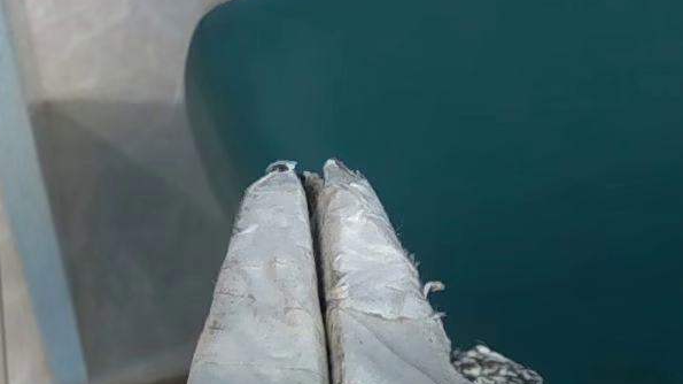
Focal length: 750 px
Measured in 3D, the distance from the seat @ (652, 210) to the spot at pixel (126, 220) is 93 cm.
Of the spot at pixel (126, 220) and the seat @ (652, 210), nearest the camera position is the seat @ (652, 210).
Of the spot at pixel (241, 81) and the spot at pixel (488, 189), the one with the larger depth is the spot at pixel (241, 81).
